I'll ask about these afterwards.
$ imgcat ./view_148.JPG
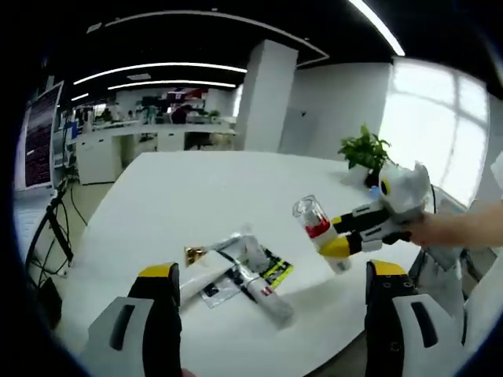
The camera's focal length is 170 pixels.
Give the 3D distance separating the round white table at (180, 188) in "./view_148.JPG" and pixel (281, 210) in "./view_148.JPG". 354 mm
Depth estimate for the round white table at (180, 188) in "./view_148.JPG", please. 526 mm
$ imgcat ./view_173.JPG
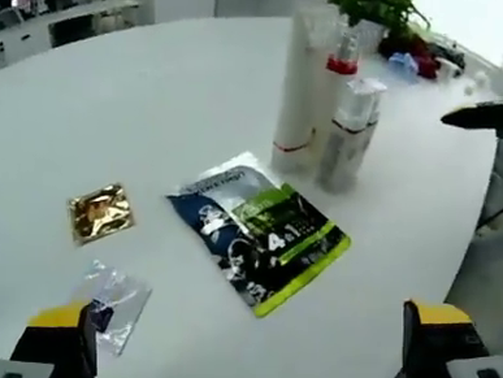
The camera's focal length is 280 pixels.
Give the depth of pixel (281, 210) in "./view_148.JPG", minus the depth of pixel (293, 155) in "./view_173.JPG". 227 mm
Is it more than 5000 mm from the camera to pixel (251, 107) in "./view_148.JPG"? no
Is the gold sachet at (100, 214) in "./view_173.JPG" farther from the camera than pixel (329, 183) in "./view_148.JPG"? no
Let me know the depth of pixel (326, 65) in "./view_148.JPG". 2383 mm
